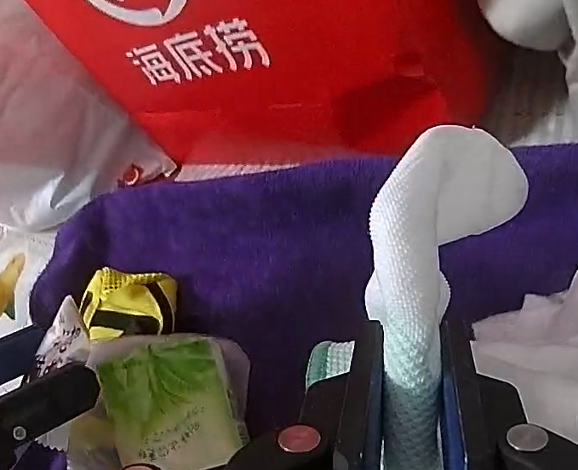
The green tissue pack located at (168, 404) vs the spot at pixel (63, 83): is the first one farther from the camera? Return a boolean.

False

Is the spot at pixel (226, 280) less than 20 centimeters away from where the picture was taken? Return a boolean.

False

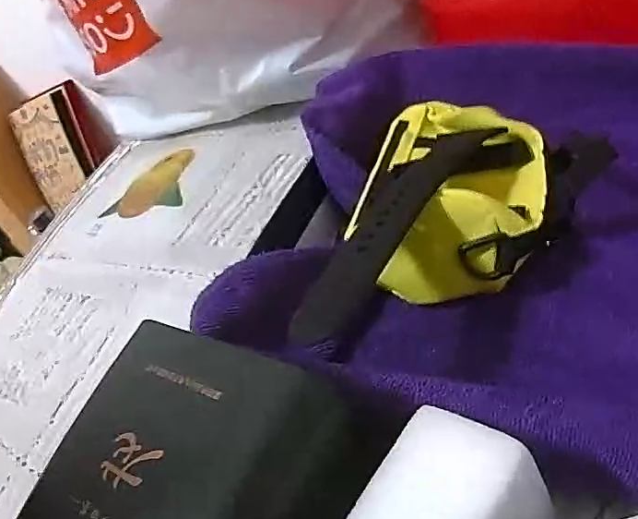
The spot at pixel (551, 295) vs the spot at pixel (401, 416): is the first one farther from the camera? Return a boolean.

True

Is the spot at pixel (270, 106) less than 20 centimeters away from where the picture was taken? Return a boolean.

False

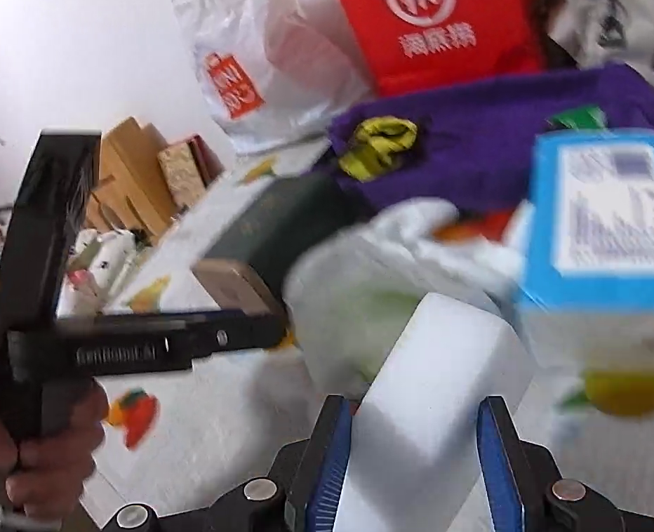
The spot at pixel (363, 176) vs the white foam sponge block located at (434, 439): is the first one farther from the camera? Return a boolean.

True

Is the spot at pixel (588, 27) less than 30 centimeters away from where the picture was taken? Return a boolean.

False

